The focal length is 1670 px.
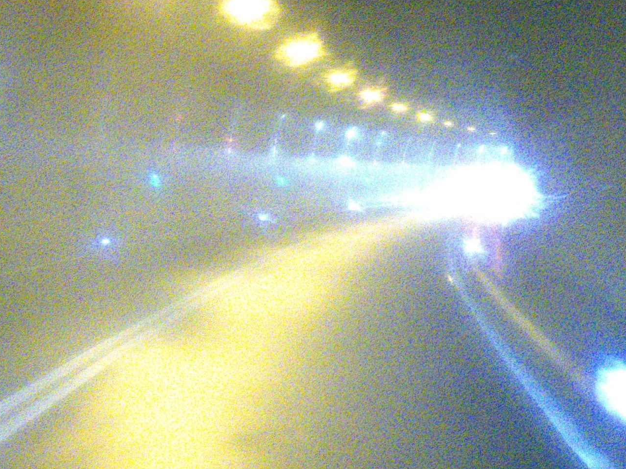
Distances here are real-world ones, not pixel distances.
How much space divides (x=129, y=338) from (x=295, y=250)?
19782 millimetres

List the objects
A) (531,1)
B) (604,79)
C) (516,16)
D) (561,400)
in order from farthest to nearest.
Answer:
(516,16), (531,1), (604,79), (561,400)

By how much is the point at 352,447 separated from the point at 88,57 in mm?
28165

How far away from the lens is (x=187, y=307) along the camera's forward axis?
19.5 m

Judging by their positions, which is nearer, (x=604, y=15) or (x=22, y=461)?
(x=22, y=461)

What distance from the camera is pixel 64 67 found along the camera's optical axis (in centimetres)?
3543

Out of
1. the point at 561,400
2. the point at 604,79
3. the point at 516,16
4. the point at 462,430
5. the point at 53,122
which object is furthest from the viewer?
the point at 53,122

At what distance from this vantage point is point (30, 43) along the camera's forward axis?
3223 centimetres

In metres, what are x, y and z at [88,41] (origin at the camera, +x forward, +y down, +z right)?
(36.35, -4.17, -4.88)

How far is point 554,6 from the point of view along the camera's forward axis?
26.9 m

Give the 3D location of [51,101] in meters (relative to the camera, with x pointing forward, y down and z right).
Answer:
(34.99, -2.77, -5.46)

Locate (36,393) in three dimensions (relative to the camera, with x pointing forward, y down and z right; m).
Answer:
(11.57, 1.08, -1.90)

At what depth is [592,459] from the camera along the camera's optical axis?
368 inches

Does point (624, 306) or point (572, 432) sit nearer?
point (572, 432)

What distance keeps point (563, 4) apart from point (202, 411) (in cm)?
1563

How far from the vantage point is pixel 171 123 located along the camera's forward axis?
48.6m

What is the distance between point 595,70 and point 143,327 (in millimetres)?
9211

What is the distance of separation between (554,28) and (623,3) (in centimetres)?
849

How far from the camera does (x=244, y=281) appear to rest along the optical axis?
24.5 metres

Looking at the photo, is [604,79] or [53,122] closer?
[604,79]

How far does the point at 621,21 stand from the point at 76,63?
18736 mm

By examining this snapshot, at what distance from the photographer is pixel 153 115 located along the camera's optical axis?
46166mm

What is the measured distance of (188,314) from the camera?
60.7 feet
